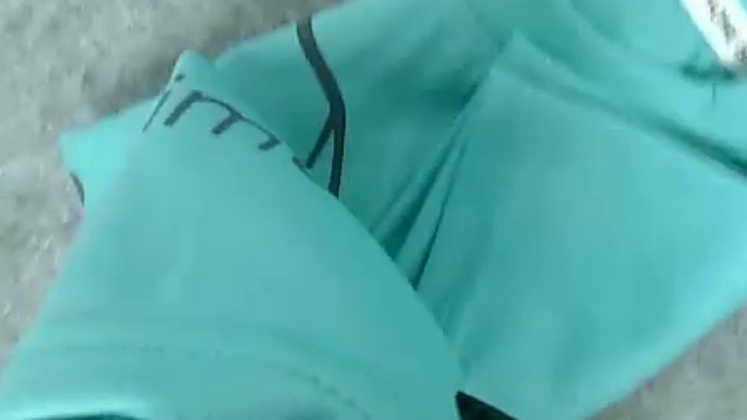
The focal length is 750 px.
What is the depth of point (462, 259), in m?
0.20
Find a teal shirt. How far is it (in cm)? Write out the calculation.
Location: (605, 210)
Opposite edges: (227, 51), (645, 377)
Span in pixels = √((645 − 227)² + (377 − 51)²) = 530 px
Real span ≈ 14.1 cm
Distance = focal length × real span ÷ span in pixels = 750 × 14.1 ÷ 530 = 20.0 cm
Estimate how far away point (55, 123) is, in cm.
20.9
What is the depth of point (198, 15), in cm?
20.5
